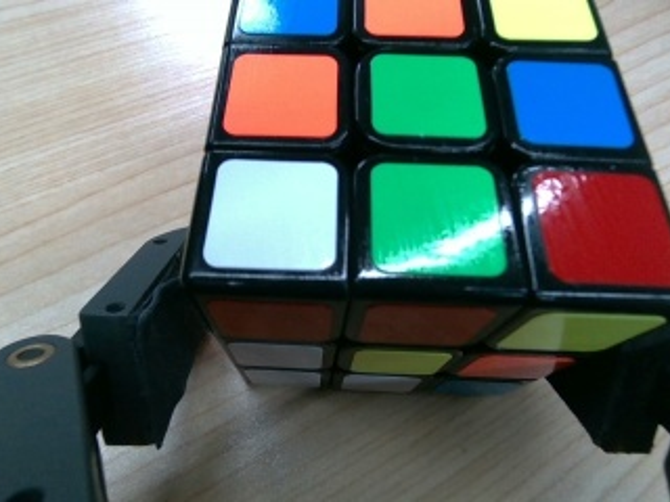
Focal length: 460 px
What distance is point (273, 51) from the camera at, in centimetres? 6.1 cm
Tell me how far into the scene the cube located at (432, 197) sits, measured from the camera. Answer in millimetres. 51 mm
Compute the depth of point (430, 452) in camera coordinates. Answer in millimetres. 94 mm
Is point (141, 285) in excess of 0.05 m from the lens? Yes
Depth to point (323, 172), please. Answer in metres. 0.052 m
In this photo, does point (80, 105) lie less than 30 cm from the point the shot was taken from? Yes
